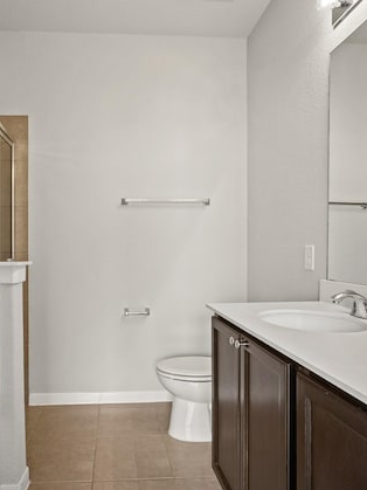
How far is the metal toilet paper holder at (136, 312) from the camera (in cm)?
277.3
